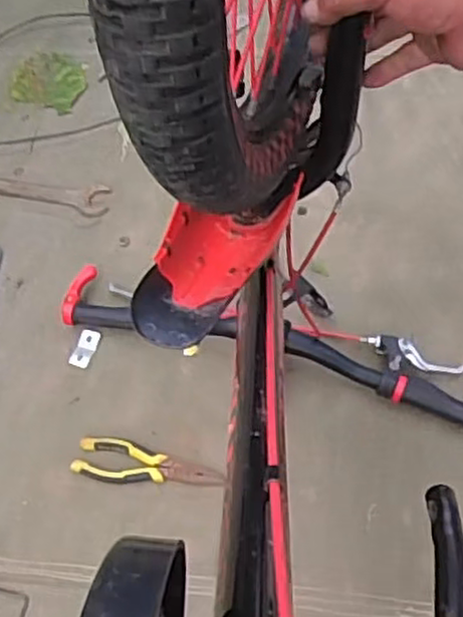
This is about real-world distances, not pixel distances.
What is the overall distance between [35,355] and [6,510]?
8.20 inches

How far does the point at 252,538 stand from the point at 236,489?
3.7cm

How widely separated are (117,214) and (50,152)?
0.627ft

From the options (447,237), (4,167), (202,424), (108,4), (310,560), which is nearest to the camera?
(108,4)

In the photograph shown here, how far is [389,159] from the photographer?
1.08 m

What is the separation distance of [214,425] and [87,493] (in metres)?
0.17

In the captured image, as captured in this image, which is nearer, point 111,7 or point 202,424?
point 111,7

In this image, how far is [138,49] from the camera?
27.8 centimetres

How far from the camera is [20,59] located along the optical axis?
49.52 inches

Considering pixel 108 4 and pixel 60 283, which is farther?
pixel 60 283

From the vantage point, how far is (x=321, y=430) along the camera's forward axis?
85.0 centimetres

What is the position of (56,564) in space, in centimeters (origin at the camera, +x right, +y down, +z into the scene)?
(-19.3, 28.3, 77.8)

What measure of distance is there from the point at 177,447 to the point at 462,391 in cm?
34.7

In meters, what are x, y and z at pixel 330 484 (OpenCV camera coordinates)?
(0.113, 0.200, 0.812)

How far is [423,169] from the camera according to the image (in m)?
1.07

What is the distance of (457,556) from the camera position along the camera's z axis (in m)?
0.31

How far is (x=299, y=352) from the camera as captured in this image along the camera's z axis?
86.4 cm

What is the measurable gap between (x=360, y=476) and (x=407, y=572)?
0.11 meters

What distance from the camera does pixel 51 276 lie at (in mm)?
1008

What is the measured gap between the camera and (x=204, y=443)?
85.1 centimetres

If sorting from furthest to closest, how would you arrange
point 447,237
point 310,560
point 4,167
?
point 4,167 → point 447,237 → point 310,560

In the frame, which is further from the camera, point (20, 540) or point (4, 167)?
point (4, 167)

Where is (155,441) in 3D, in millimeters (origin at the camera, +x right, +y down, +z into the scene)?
(-92, 161, 854)
